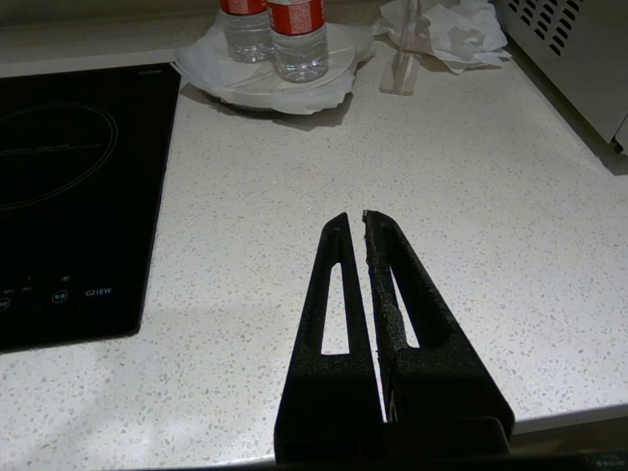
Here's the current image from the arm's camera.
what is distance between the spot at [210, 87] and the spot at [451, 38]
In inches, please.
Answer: 12.6 in or so.
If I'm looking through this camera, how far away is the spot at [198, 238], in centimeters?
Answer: Maybe 39.7 cm.
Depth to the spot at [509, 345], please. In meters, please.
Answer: Roughly 0.315 m from the viewpoint.
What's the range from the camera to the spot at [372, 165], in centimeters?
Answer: Close to 45.2 cm.
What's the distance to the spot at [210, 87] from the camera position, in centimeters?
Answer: I'd say 50.3 cm.
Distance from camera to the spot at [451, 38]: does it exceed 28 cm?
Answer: Yes
